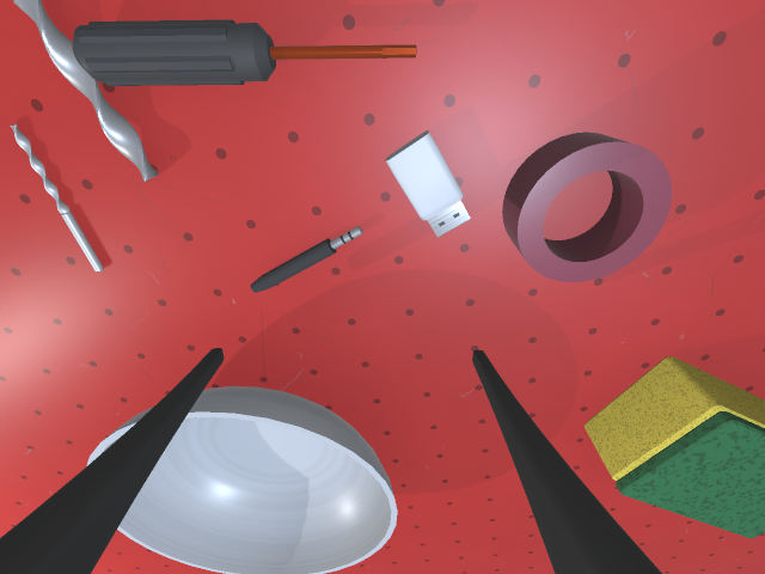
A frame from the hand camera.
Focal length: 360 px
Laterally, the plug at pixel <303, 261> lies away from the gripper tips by 2cm to the left.
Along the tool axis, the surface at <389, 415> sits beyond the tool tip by 4cm.
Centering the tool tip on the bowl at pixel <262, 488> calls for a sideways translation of 6cm to the left.
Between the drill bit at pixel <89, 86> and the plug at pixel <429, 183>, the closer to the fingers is the plug.
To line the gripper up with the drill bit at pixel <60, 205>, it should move 11cm to the left and 6cm up.
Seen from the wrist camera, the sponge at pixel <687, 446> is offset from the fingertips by 14cm to the right.
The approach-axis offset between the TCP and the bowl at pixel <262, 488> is 4cm.
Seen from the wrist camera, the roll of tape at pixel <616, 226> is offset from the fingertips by 10cm to the right.
